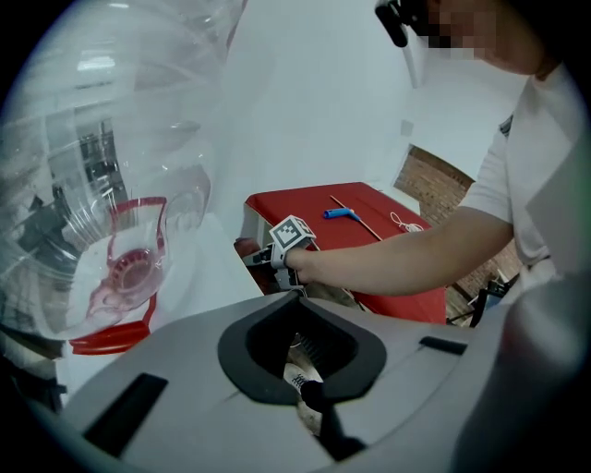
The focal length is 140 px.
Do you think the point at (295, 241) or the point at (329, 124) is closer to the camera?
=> point at (295, 241)
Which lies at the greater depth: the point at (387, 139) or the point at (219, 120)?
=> point at (387, 139)
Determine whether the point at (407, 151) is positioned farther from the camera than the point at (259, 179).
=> Yes.
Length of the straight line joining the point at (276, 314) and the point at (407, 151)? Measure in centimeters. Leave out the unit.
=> 240.1
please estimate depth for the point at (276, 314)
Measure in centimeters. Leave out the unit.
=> 7.8
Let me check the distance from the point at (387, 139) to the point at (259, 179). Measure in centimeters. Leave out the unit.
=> 140.4
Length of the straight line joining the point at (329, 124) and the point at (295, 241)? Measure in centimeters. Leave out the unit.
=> 66.4
